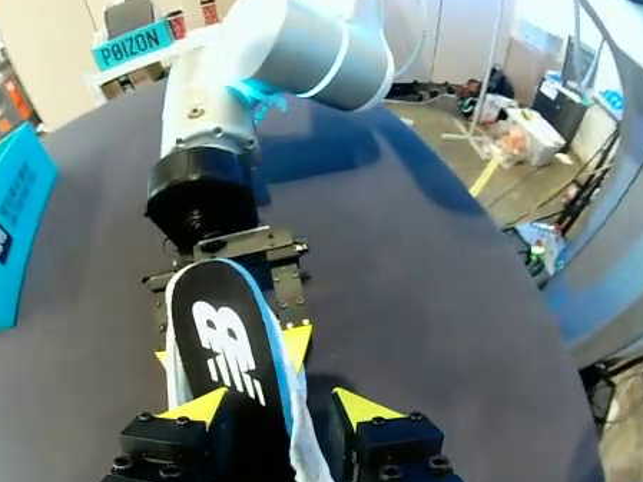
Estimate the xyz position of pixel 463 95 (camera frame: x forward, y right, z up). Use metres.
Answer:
(2.055, 1.166, 1.194)

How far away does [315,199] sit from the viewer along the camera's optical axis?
1.146ft

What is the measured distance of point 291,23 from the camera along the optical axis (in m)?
0.21

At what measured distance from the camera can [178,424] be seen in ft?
0.24

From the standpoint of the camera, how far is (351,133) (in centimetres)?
43.5

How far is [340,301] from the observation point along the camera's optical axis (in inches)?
10.68

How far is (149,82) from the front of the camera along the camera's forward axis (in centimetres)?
123.5

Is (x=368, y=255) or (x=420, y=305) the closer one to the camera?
(x=420, y=305)

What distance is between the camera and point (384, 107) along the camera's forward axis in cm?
48.9

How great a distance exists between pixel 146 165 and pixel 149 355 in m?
0.31

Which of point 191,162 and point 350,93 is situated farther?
point 350,93

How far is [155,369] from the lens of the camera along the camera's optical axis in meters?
0.23

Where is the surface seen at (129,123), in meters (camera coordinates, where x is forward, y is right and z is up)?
(0.513, -0.391, 0.264)

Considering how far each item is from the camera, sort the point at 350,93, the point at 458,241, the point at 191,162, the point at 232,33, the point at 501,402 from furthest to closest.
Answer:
the point at 458,241 > the point at 350,93 > the point at 232,33 > the point at 501,402 > the point at 191,162

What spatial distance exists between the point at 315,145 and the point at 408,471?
16.01 inches

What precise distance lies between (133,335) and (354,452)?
261 millimetres

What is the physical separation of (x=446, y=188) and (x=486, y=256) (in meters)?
0.11

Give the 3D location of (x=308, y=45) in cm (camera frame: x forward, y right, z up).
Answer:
(22.4, -0.5, 17.2)

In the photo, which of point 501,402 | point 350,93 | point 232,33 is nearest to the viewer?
point 501,402

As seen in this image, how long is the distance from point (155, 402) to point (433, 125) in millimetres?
2152

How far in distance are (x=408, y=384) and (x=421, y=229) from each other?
0.17 metres

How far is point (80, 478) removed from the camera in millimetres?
146

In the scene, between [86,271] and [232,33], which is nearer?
[232,33]
